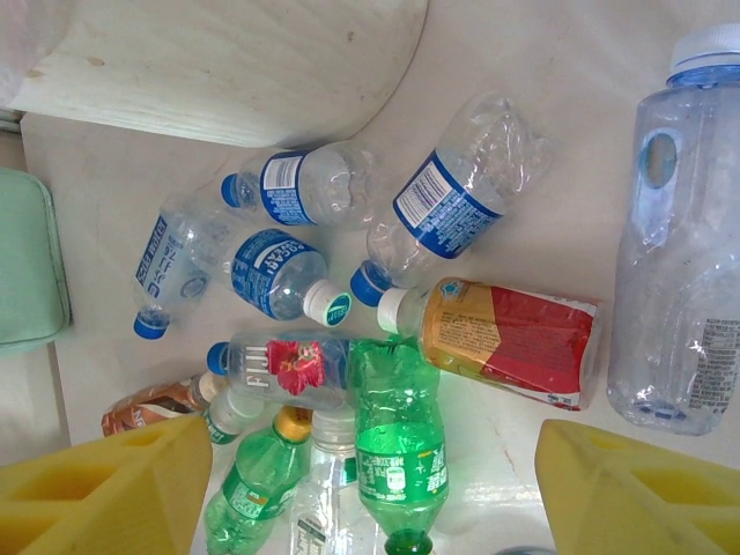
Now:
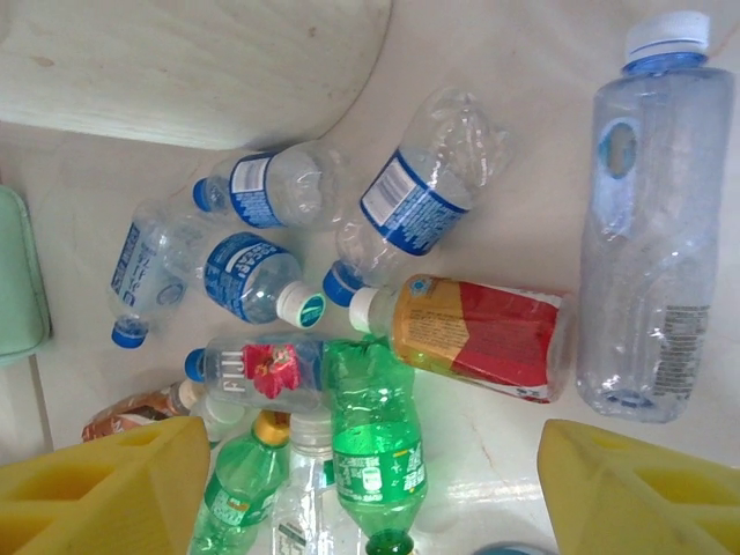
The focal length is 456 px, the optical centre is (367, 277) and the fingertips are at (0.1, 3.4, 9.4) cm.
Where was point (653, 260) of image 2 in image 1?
[694, 273]
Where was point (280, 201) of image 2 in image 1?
[312, 200]
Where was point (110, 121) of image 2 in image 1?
[152, 118]
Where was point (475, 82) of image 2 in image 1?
[513, 88]
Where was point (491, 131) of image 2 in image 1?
[530, 137]
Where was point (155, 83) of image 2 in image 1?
[197, 83]
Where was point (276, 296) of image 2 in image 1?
[303, 294]
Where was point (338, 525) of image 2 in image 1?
[356, 522]
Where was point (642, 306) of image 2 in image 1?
[680, 318]
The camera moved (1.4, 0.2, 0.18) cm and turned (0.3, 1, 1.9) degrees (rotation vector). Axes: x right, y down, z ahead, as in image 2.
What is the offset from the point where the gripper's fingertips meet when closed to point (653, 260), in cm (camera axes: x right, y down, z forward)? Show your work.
Same point in image 1: (694, 273)
Lens distortion: small
Corrected for the turn = (694, 273) rotated by (-0.3, -1, -1.9) degrees = (682, 265)
Parallax in x = 682 - 653 = 29 px
Pixels from centre = 682 - 367 = 315 px
Depth = (focal length * move right - pixels from centre * move ahead) / parallax = (456 * 1.4 - 315 * 0.18) / 29 = (638.4 - 56.7) / 29 = 581.7 / 29 = 20.1 cm
Right of the camera: about 12.8 cm
Down from the camera: about -0.7 cm
Offset = (right, down, depth) - fingertips = (12.8, -0.7, 20.1) - (0.1, 3.4, 9.4) = (12.7, -4.1, 10.7) cm
Between the fingers? no
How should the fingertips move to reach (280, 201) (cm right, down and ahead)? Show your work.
Same point in image 1: (312, 200)
Lens distortion: small
Corrected for the turn = (312, 200) rotated by (-0.3, -1, -1.9) degrees = (301, 204)
Parallax in x = 301 - 280 = 21 px
Pixels from centre = 301 - 367 = -66 px
Depth = (focal length * move right - pixels from centre * move ahead) / parallax = (456 * 1.4 - (-66) * 0.18) / 21 = (638.4 - (-11.88)) / 21 = 650.28 / 21 = 31.0 cm
Right of the camera = (x - centre x) * depth / focal length = (280 - 367) * 31.0 / 456 = -5.9 cm
Down from the camera = (y - centre y) * depth / focal length = (201 - 277) * 31.0 / 456 = -5.2 cm
Offset = (right, down, depth) - fingertips = (-5.9, -5.2, 31.0) - (0.1, 3.4, 9.4) = (-6.0, -8.6, 21.6) cm
Between the fingers? no
